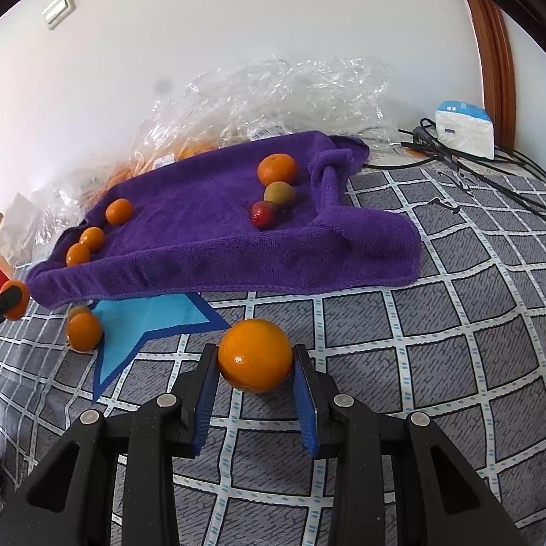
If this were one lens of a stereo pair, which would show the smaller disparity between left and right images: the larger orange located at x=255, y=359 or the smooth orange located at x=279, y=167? the smooth orange
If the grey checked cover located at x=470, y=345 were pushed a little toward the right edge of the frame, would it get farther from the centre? yes
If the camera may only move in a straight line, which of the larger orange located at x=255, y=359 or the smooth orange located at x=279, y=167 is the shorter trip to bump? the larger orange
